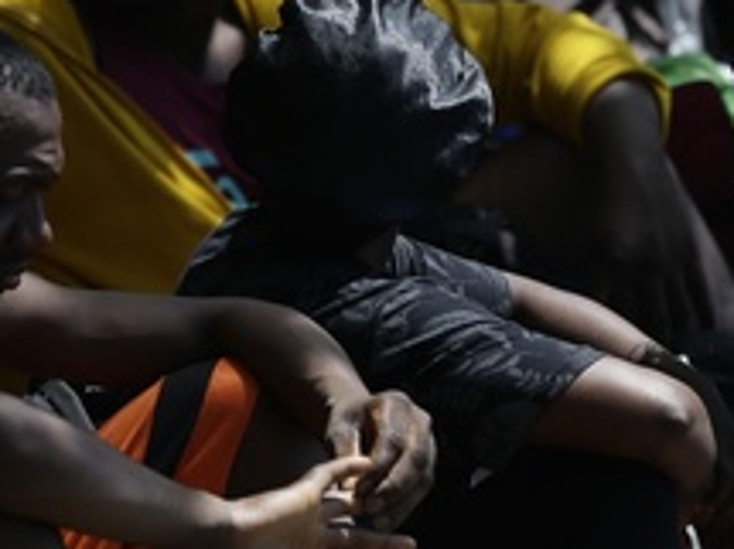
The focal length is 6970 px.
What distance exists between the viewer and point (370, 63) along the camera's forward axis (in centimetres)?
825

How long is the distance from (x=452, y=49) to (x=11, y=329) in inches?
26.7

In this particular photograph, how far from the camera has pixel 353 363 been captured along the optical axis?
321 inches

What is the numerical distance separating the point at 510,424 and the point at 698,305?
2906 millimetres

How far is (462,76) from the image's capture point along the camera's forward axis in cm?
842

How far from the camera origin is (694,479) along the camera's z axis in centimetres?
797

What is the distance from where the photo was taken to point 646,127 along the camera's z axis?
10.7 meters

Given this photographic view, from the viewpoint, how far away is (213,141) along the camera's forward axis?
10224mm

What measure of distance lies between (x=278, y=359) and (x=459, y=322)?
391 mm

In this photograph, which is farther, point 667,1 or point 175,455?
point 667,1

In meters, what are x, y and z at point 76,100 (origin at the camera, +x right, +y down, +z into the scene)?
(-0.41, -0.25, 9.89)

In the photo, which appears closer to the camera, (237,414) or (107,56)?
(237,414)

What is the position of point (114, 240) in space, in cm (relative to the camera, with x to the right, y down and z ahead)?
(-36, -5, 989)

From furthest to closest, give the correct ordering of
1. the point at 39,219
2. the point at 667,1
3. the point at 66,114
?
1. the point at 667,1
2. the point at 66,114
3. the point at 39,219

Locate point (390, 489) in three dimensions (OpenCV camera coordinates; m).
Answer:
(0.03, 0.23, 7.51)

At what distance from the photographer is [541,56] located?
10762 mm

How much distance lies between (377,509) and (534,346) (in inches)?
18.3

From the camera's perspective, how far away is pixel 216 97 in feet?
33.7

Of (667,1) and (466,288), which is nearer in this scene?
(466,288)

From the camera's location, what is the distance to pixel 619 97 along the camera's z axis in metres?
10.6

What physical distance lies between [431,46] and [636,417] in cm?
74

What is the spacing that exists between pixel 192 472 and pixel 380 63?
767 mm

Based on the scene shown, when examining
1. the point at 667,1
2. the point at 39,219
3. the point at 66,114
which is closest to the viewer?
the point at 39,219
